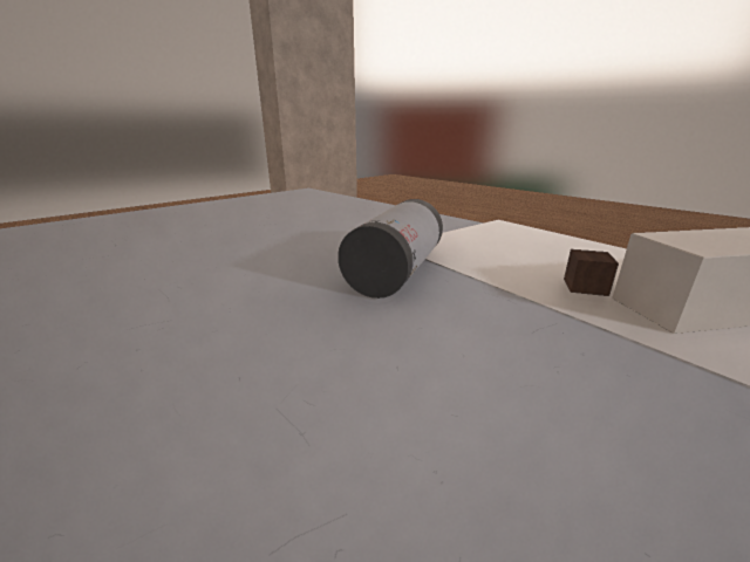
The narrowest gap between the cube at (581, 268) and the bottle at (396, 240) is 133 mm.
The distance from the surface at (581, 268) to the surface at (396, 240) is 178 mm.
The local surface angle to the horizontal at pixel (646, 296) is 90°.
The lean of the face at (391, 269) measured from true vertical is 0°.
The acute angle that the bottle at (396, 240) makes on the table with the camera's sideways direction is 67°.
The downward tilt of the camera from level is 24°.
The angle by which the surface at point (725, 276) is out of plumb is 0°.
